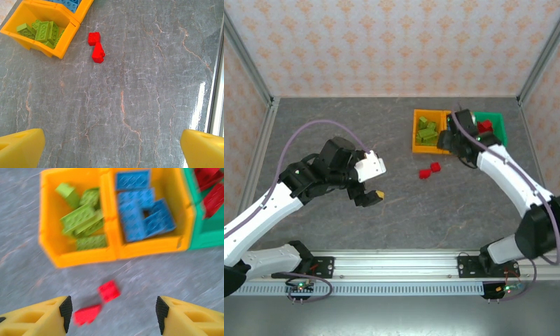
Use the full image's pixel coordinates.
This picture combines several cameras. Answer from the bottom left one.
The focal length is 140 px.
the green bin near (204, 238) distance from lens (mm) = 218
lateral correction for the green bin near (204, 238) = right
